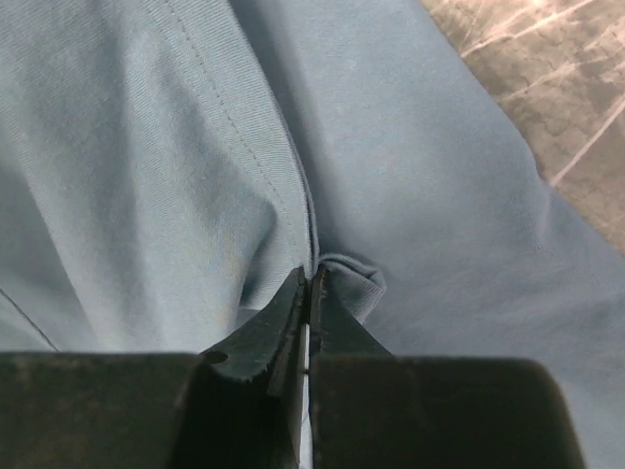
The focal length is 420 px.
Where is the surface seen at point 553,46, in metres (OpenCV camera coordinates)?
(0.067, -0.052, 0.113)

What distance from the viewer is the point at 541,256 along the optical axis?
0.449 feet

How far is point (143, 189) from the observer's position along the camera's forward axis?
6.16 inches

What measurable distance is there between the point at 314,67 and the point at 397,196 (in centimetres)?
4.9

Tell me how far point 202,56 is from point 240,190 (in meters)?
0.04

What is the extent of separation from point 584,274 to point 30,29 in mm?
197

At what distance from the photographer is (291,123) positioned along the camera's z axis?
0.451 ft

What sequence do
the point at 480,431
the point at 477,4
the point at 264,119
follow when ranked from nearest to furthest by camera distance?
the point at 480,431
the point at 477,4
the point at 264,119

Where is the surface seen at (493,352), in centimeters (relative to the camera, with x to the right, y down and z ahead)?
(6.9, 4.5, 15.8)

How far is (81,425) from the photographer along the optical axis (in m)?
0.03

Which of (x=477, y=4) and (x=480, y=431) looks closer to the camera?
(x=480, y=431)

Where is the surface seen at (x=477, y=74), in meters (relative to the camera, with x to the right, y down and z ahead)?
(0.048, -0.047, 0.120)

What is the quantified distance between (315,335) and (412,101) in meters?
0.08

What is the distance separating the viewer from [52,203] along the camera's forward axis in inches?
6.34

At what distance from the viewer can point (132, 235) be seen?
0.544 feet

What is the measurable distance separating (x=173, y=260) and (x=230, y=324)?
1.30 inches

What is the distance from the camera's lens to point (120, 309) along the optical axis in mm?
180

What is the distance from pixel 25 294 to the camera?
0.667 feet

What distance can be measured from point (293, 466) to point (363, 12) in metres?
0.12

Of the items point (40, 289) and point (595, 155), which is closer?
point (595, 155)

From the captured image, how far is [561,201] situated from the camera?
0.13 m

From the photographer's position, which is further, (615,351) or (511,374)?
(615,351)

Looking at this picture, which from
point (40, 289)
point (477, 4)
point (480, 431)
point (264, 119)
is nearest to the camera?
point (480, 431)
